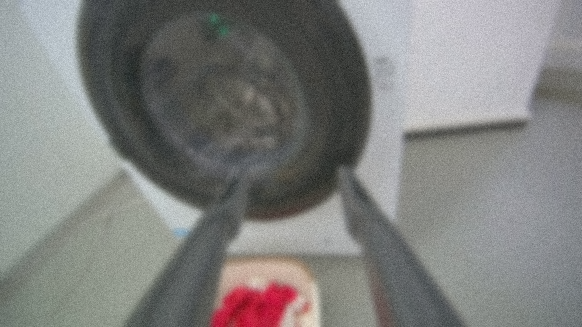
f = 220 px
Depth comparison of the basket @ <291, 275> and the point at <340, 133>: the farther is the basket @ <291, 275>.
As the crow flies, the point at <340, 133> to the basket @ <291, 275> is 0.37 meters.
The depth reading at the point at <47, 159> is 1.04 meters.
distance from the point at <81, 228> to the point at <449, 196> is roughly 1.60 meters
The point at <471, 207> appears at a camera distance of 0.68 meters.
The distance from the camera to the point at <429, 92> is 0.90 meters.
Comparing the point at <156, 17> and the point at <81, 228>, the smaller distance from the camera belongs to the point at <156, 17>.
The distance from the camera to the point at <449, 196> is 0.73 meters.
